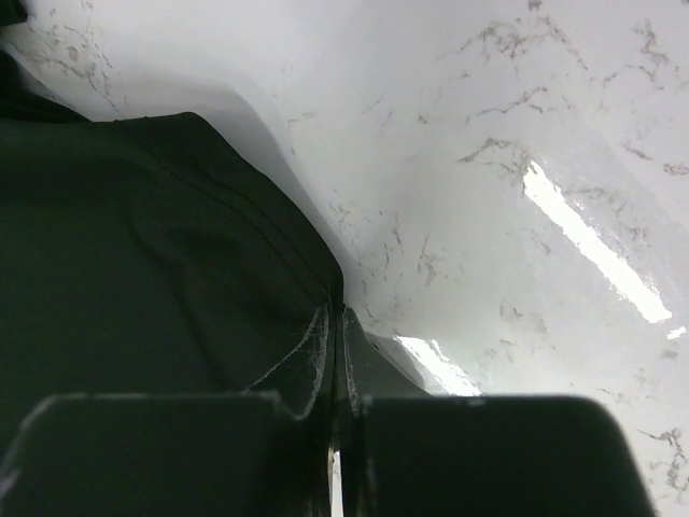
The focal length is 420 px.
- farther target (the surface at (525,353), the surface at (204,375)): surface at (204,375)
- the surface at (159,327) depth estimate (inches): 7
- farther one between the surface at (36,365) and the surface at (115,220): surface at (36,365)
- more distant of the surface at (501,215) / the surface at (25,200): surface at (25,200)
